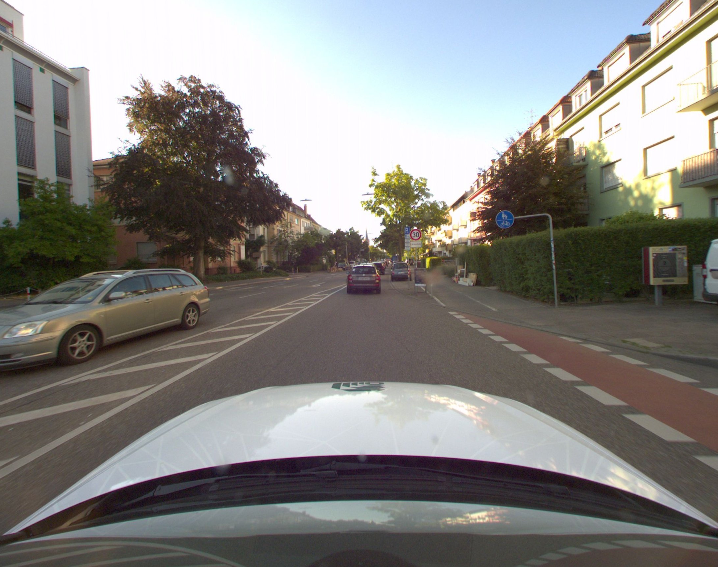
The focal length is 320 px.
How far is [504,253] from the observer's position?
1391 centimetres

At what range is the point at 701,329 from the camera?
6.51 meters

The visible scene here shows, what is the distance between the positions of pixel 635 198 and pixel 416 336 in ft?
54.0

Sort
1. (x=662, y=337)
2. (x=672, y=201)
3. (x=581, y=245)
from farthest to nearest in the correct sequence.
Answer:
(x=672, y=201) > (x=581, y=245) > (x=662, y=337)

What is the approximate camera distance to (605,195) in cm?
1825

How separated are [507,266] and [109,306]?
13465 mm

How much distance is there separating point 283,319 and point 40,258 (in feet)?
67.0

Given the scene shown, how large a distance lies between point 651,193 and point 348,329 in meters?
16.8

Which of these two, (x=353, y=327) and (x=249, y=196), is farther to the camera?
(x=249, y=196)

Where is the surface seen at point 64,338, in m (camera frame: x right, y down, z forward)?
(-4.58, 0.83, 4.96)

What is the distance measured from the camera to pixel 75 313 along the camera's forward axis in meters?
5.17

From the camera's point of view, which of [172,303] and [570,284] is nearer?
[172,303]

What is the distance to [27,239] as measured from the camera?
645 inches

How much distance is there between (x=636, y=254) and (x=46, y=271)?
28.8 metres

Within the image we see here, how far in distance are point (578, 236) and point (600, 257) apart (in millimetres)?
952

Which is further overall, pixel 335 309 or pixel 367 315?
pixel 335 309

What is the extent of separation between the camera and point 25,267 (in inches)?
706

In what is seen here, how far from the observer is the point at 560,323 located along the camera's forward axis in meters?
7.97

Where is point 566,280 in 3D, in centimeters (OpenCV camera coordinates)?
(660, -12, 1033)

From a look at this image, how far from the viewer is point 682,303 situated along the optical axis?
30.0 ft

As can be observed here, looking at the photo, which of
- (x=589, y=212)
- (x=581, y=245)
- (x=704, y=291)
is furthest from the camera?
(x=589, y=212)

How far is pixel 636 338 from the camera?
250 inches

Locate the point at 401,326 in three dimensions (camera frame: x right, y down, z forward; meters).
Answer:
(1.00, 1.02, 7.84)
